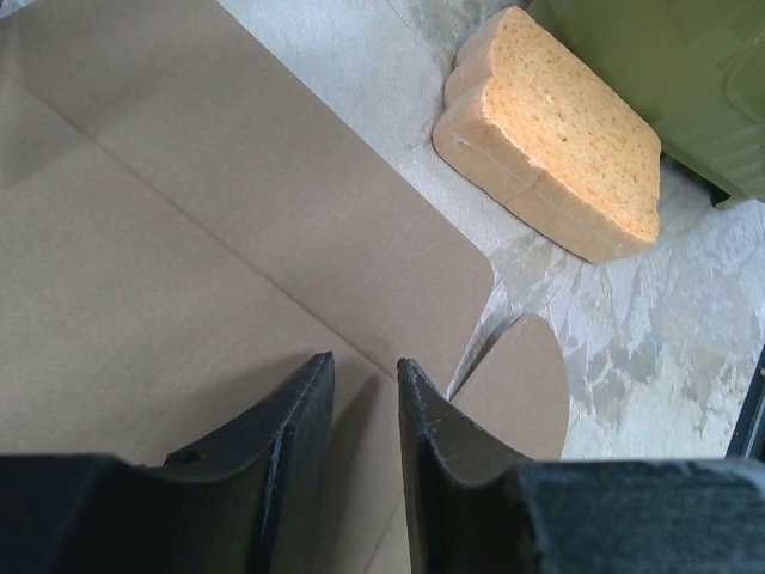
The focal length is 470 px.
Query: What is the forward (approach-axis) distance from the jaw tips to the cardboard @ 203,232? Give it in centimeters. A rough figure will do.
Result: 3
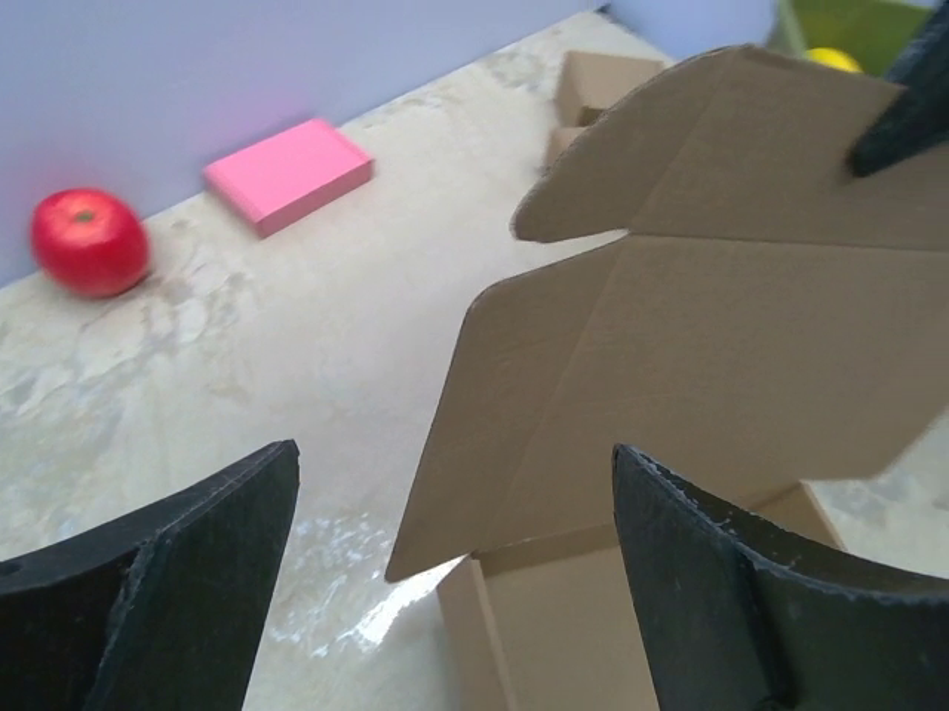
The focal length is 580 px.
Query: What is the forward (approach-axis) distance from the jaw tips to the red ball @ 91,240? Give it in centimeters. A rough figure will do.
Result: 26
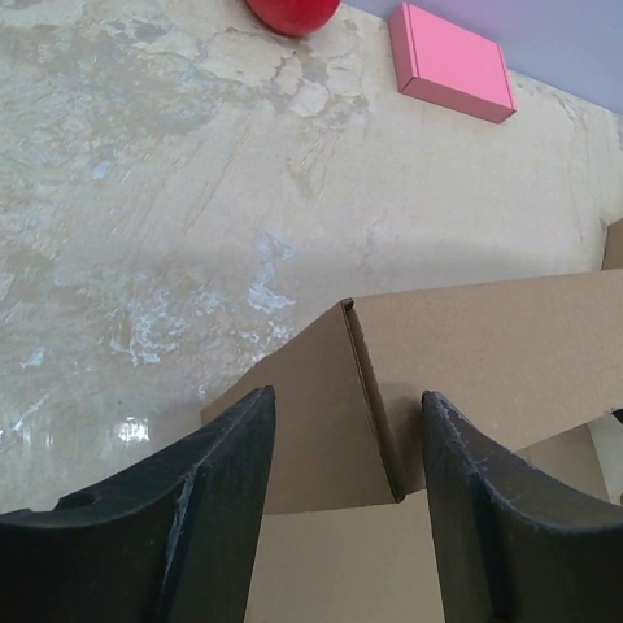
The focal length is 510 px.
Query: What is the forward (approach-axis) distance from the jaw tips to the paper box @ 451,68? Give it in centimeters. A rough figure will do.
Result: 40
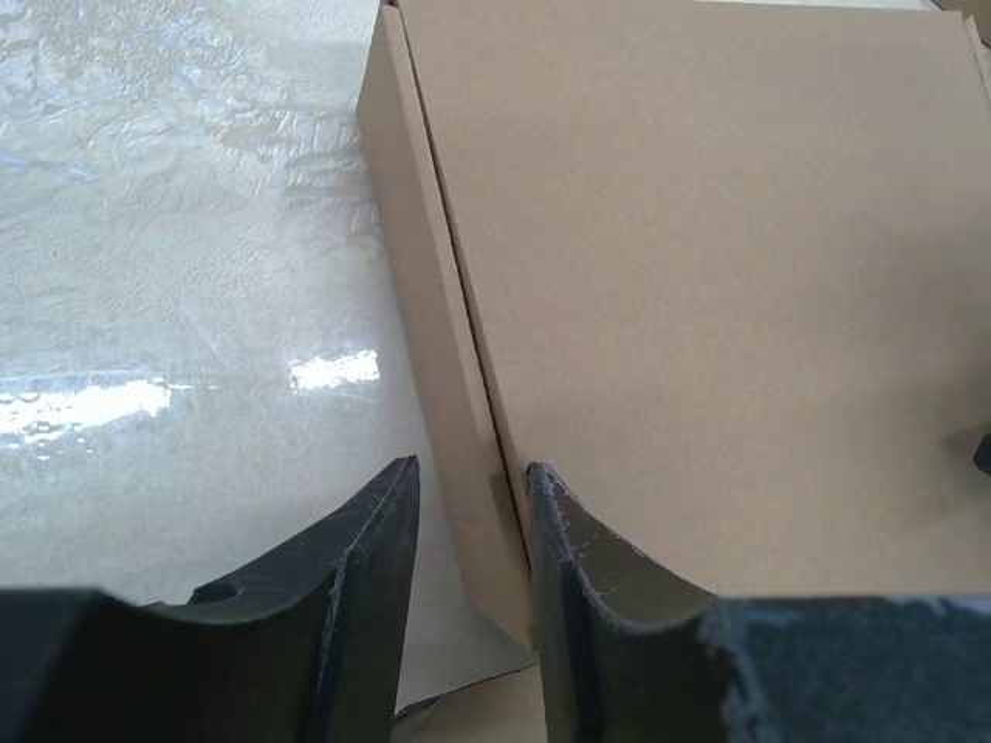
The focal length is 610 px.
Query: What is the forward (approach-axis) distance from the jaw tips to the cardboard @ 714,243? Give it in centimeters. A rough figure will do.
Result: 8
